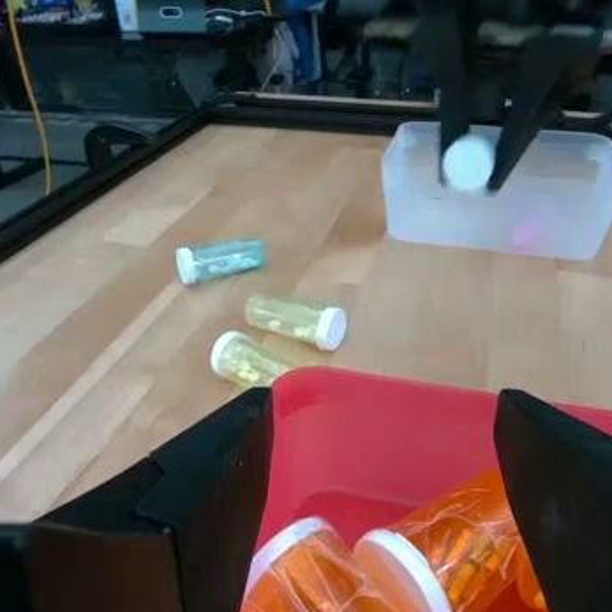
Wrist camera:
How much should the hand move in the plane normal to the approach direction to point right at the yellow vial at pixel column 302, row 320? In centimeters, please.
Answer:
To line the gripper up with the yellow vial at pixel column 302, row 320 in its own frame, it should move 3.0 centimeters left and 6.3 centimeters down.
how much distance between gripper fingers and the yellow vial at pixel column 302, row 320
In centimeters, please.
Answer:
The yellow vial at pixel column 302, row 320 is located 24.7 centimeters from the end effector's fingertips.
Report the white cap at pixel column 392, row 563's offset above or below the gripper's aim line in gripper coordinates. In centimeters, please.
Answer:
The gripper's vertical error to the white cap at pixel column 392, row 563, expressed in its own frame, is 8.2 centimeters down.
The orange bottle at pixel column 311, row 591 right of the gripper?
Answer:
Nope
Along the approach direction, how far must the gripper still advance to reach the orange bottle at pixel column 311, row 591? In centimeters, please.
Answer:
The axial distance from the jaws to the orange bottle at pixel column 311, row 591 is 4.5 centimeters.
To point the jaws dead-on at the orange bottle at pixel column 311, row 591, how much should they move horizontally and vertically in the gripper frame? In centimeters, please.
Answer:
In the end effector's frame, pointing the fingers straight at the orange bottle at pixel column 311, row 591 calls for a shift of 1.7 centimeters left and 8.7 centimeters down.
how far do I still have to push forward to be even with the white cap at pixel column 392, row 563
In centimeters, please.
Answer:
The forward distance from the fingertips along the tool axis to the white cap at pixel column 392, row 563 is 5.2 centimeters.
